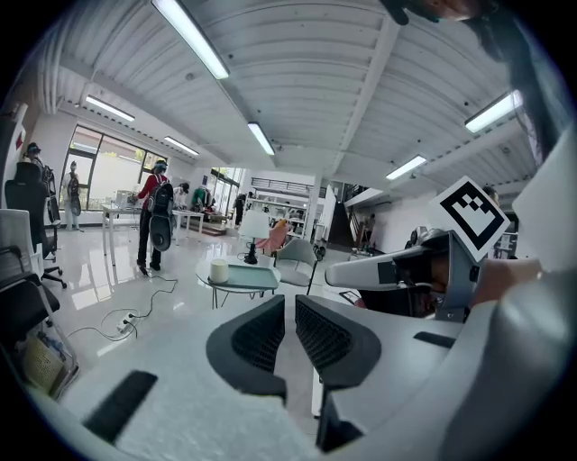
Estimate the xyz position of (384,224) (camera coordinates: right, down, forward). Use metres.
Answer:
(4.062, -0.212, 5.136)

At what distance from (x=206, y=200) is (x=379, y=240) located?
295.60 inches

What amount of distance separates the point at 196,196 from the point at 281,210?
11.922 ft

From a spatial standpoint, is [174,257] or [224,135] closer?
[174,257]

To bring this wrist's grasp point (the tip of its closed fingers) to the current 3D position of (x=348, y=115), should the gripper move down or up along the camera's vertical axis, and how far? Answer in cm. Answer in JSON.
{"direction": "up", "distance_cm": 194.9}

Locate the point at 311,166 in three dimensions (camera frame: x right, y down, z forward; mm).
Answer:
(726, -2089, 4202)

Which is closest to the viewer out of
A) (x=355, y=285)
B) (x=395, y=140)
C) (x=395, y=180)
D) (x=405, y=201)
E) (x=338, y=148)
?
(x=355, y=285)

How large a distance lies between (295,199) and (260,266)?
3633 mm

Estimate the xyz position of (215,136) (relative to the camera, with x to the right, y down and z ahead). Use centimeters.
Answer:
(-198.7, -250.3, 296.4)

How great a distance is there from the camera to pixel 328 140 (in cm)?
261.9

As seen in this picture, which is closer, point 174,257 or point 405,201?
point 174,257

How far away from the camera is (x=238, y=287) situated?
55.9 cm

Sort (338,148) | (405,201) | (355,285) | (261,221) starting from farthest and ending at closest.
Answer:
1. (405,201)
2. (338,148)
3. (261,221)
4. (355,285)

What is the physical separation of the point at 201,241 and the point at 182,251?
0.98 meters

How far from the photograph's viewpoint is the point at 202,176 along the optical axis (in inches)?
192.11

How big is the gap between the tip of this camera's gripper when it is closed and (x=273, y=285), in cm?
56.7

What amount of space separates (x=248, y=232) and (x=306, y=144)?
3017mm

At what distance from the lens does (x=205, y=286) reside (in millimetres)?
1499

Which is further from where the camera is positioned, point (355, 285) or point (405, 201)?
point (405, 201)

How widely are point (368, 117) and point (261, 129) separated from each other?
73.04 inches

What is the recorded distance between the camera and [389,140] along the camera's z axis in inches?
79.83

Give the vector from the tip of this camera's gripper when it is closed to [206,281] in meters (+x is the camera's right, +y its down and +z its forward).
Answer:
(-0.374, 0.178, 0.422)

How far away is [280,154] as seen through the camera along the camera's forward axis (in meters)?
3.72

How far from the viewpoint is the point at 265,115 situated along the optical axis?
7.019 ft

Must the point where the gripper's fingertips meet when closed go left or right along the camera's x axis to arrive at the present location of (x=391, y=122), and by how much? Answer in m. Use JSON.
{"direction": "right", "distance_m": 1.653}

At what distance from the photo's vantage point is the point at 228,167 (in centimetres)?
451.6

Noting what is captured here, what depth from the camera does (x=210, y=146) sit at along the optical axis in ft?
11.40
